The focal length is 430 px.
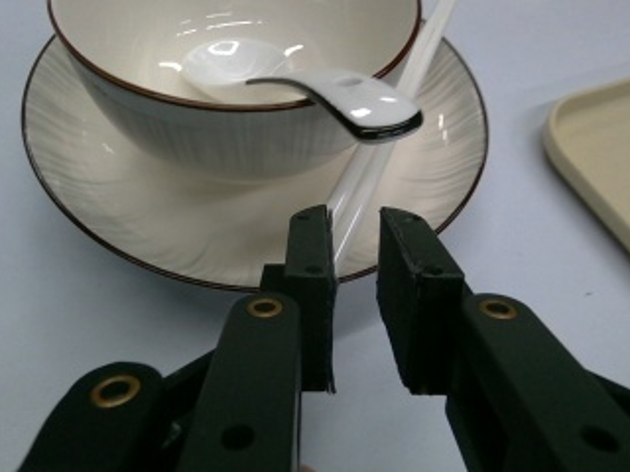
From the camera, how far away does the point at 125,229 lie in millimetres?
146

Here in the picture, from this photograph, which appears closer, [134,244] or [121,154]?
[134,244]

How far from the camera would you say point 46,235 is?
0.163 m

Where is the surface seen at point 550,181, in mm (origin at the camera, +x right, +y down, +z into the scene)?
(113, -26, 206)

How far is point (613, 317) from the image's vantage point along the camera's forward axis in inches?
6.78

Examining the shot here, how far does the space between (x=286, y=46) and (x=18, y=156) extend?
124 mm

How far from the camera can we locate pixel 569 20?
0.929ft

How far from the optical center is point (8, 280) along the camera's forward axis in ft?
0.500

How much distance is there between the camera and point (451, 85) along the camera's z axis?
194 mm

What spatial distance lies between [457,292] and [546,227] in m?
0.143

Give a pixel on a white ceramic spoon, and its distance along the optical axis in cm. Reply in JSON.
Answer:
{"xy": [308, 83], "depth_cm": 10.6}

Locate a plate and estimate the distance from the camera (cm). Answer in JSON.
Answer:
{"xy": [138, 207], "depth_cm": 16.1}

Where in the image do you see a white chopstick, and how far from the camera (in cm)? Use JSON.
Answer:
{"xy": [363, 187], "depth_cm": 13.0}

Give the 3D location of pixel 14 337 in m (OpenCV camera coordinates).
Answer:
(-0.101, 0.034, 0.142)

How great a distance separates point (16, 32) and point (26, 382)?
0.612 feet

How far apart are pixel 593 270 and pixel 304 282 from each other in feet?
0.534

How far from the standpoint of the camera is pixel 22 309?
14.7 centimetres

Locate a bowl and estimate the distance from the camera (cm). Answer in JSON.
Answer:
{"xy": [219, 128], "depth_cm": 11.1}

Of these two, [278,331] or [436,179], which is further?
[436,179]

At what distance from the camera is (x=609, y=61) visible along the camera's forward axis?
0.263 metres
